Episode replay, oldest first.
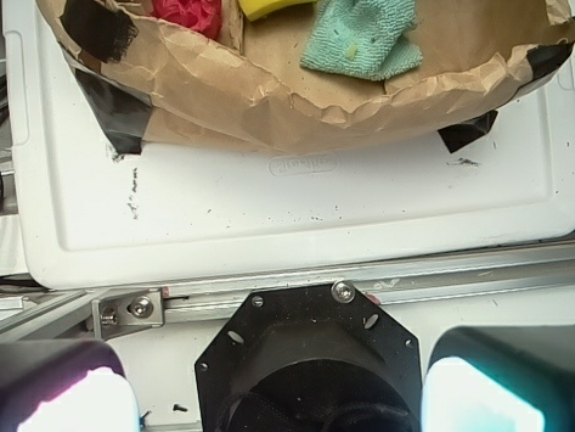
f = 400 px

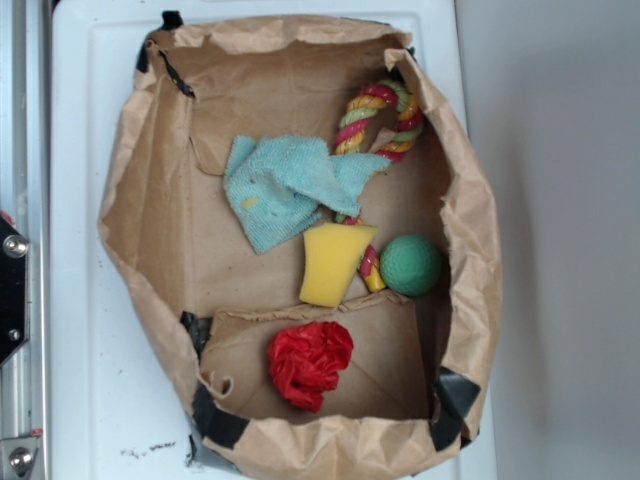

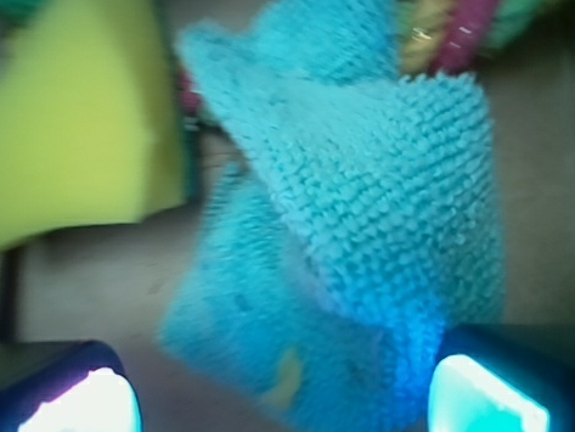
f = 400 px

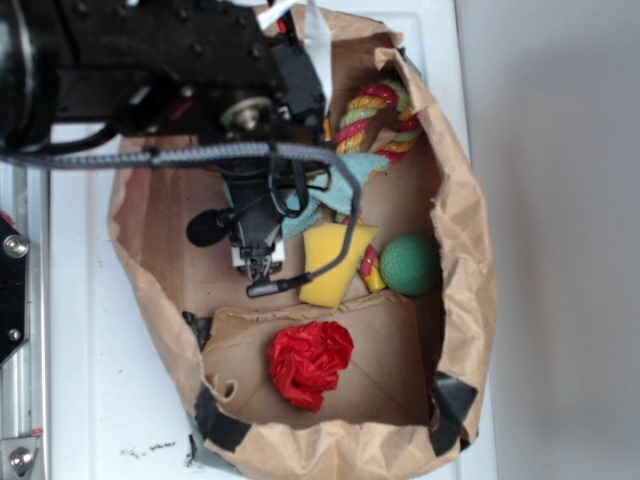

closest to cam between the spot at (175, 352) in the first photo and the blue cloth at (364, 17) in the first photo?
the blue cloth at (364, 17) in the first photo
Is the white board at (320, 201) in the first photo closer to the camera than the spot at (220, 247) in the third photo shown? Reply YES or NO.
NO
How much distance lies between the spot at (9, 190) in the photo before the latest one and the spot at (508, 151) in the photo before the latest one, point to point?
approx. 115 mm
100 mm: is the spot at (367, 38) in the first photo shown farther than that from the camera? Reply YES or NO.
YES
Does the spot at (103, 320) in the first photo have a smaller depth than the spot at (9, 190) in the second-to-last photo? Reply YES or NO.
NO
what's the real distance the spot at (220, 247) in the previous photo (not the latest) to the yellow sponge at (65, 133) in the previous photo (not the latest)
approx. 40 mm
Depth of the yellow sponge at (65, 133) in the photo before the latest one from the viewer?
approx. 69 mm
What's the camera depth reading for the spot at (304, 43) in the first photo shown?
approx. 284 mm
